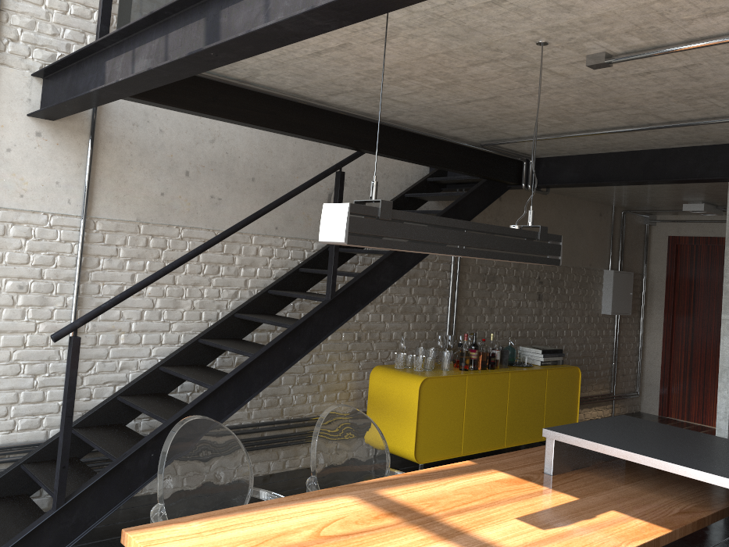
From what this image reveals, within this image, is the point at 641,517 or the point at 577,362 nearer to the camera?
the point at 641,517

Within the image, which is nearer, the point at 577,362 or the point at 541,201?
the point at 541,201

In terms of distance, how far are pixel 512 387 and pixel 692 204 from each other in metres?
2.90

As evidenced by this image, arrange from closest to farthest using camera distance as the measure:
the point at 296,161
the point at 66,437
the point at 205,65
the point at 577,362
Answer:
the point at 205,65
the point at 66,437
the point at 296,161
the point at 577,362

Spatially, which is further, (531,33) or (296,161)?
(296,161)

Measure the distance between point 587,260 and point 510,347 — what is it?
205 cm

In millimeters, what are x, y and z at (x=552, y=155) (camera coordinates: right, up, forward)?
(1391, 868, 5045)

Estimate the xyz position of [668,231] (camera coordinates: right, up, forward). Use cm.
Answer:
(379, 52, 857)

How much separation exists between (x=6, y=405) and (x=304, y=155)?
2536 millimetres

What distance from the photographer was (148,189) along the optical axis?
14.3 feet

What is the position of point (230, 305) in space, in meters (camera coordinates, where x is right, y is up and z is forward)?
(-0.93, -0.22, 4.82)

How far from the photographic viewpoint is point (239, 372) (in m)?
3.84

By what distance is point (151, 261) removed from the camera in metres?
4.42

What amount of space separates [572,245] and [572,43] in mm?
5231

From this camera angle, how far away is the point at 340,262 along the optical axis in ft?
16.9

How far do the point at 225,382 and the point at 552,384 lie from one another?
3543 millimetres

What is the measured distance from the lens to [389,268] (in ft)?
14.9

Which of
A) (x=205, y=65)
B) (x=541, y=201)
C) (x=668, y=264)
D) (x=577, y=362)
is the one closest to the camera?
(x=205, y=65)

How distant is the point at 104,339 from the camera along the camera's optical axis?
4.26 metres

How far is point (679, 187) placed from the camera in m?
6.11

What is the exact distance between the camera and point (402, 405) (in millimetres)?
5272

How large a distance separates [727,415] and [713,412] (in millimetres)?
3455

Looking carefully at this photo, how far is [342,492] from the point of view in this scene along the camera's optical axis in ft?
8.51
